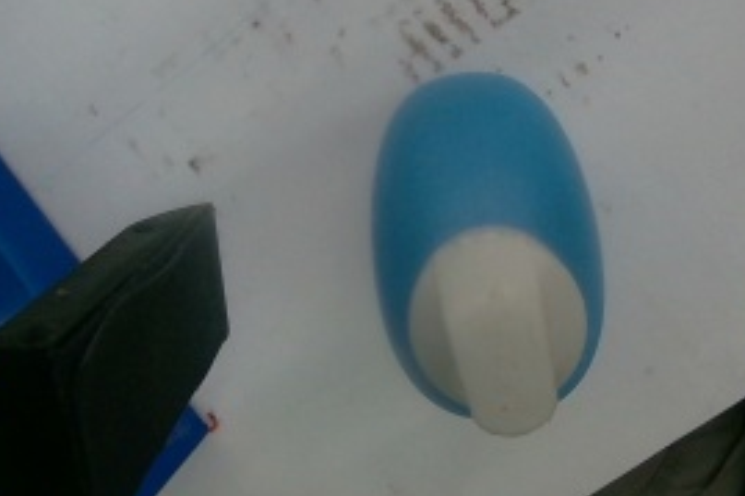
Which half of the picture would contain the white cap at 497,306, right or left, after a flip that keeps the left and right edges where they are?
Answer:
right
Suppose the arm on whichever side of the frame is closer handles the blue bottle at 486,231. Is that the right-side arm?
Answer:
yes
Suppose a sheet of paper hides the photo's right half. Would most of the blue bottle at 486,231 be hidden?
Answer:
yes
